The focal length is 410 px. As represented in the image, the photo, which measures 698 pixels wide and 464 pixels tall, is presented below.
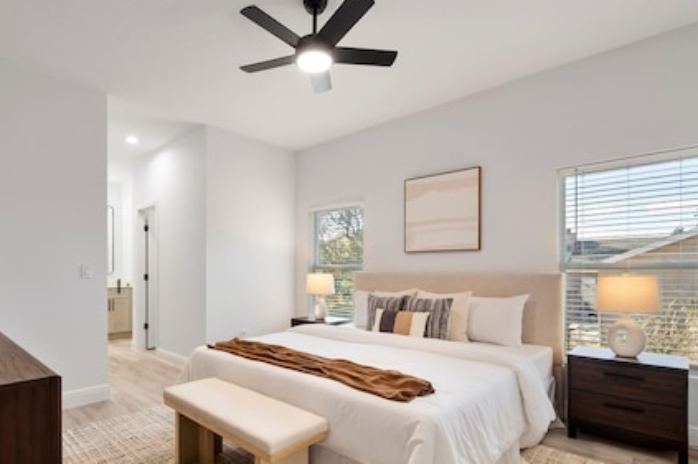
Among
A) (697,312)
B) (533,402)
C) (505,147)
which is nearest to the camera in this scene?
(533,402)

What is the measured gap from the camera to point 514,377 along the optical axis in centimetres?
244

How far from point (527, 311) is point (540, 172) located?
44.9 inches

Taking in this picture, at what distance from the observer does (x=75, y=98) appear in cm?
336

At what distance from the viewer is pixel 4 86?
298 cm

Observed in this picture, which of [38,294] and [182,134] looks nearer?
[38,294]

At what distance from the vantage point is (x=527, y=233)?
141 inches

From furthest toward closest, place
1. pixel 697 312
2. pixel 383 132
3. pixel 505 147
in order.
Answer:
pixel 383 132 → pixel 505 147 → pixel 697 312

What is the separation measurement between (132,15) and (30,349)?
262 cm

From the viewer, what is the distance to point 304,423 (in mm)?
1826

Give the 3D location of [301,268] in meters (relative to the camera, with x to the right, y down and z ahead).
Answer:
(-0.67, 0.50, 5.33)

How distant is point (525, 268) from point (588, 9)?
6.04 feet

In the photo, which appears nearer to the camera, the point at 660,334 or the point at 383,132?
the point at 660,334

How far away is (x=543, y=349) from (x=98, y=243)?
3759 mm

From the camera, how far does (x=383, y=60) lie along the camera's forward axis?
8.04ft

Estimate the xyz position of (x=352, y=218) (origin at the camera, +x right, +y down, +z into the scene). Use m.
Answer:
(0.01, -0.14, 4.99)

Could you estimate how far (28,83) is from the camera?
3111 mm

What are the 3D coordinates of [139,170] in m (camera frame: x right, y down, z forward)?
(-3.08, -0.87, 5.71)

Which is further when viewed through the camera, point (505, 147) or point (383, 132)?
point (383, 132)

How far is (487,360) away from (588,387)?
2.54 feet

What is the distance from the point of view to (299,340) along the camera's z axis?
319cm

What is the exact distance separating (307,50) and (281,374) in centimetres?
181

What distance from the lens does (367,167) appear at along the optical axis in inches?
187
